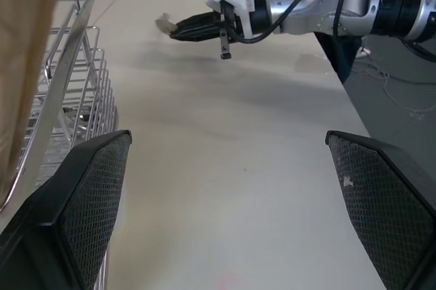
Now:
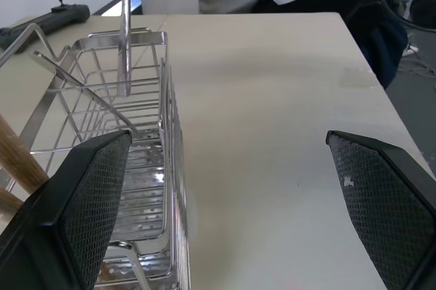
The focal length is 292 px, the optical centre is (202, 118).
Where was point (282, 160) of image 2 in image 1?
[229, 145]
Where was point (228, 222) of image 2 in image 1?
[162, 215]
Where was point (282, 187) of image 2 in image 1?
[227, 175]
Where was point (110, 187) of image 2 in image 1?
on the gripper
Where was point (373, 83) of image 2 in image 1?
[327, 69]
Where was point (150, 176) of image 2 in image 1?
hidden
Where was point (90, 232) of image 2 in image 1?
on the gripper
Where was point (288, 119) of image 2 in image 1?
[238, 103]
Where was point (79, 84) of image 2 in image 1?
moved
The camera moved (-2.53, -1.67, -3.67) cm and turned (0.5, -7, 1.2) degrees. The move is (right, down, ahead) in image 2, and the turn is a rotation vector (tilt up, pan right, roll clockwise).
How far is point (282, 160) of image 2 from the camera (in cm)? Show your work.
Match in image 1: (229, 145)
Lens distortion: small
Without the rotation = (229, 145) rotated by (-0.5, 7, -1.2) degrees = (266, 147)
Shift in x = 266 - 282 = -16 px
Pixels from centre = 266 - 202 = 64 px
Depth = (focal length · move right - pixels from centre · move ahead) / shift = (292 · (-2.53) - 64 · (-3.67)) / (-16) = (-738.76 - (-234.88)) / (-16) = -503.88 / (-16) = 31.5 cm
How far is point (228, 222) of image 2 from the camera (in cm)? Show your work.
Match in image 1: (162, 215)
Lens distortion: small
Without the rotation = (162, 215) rotated by (-0.5, 7, -1.2) degrees = (200, 217)
Shift in x = 200 - 228 = -28 px
Pixels from centre = 200 - 202 = -2 px
Depth = (focal length · move right - pixels from centre · move ahead) / shift = (292 · (-2.53) - (-2) · (-3.67)) / (-28) = (-738.76 - 7.34) / (-28) = -746.1 / (-28) = 26.6 cm
